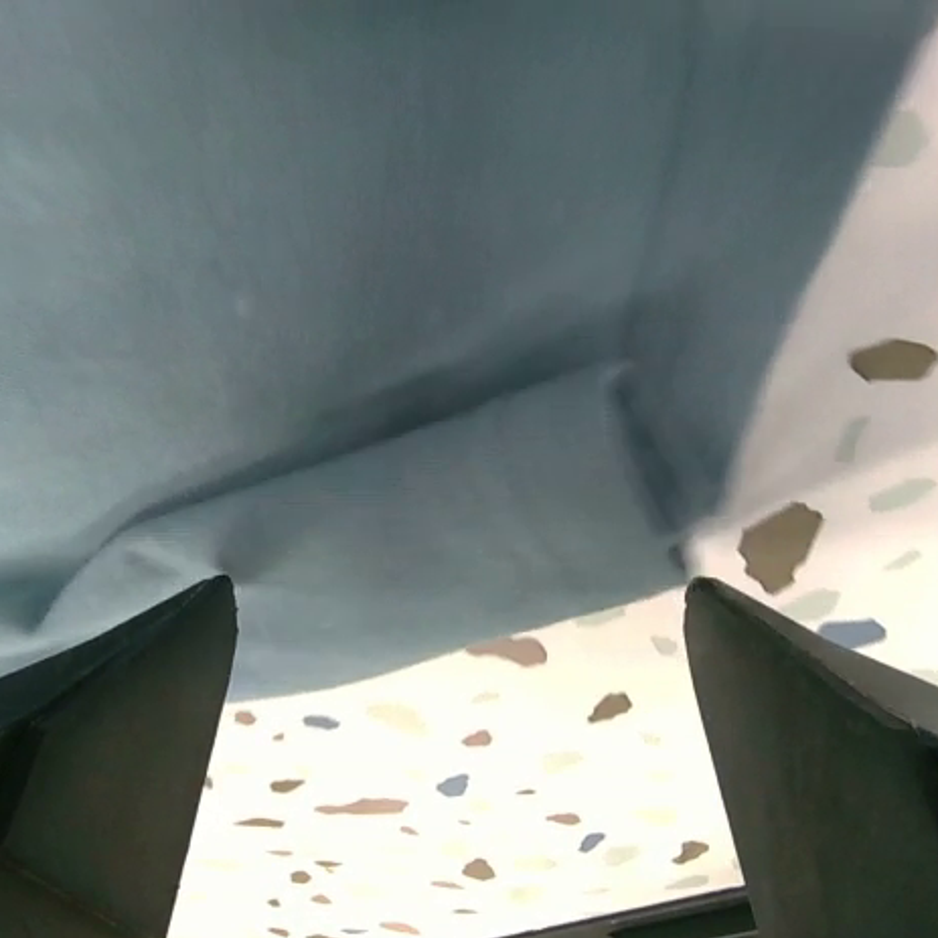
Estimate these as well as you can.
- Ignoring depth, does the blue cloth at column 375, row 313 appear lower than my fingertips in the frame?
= no
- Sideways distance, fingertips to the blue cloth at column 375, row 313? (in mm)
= left 12
